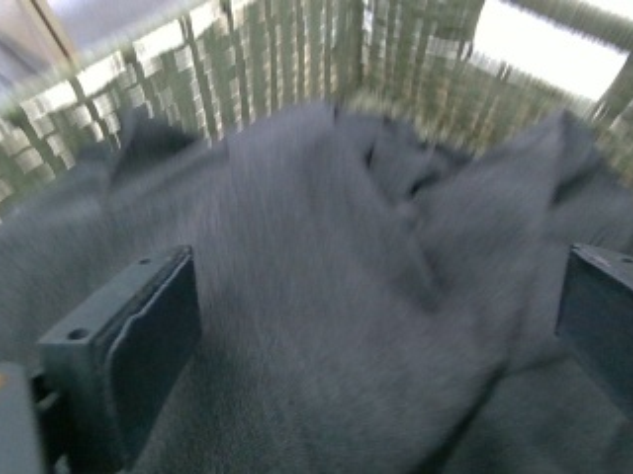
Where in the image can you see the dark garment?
(331,245)

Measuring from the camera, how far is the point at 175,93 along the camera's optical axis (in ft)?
0.740

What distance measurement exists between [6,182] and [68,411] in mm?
164

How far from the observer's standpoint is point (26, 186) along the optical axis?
19.3 cm

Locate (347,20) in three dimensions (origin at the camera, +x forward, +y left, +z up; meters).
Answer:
(0.293, -0.021, 0.149)

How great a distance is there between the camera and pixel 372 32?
0.300 m

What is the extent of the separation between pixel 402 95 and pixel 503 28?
0.293 feet

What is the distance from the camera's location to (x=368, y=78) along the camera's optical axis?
328 mm

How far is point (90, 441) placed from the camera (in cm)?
6.2

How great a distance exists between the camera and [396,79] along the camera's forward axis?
1.023 ft

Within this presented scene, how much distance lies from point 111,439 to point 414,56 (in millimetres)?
290

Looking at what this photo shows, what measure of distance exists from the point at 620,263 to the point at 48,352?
0.099 metres

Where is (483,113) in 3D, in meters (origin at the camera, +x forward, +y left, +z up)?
(0.280, -0.111, 0.082)

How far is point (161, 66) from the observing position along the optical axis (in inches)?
8.32

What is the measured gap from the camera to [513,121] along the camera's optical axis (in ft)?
0.879
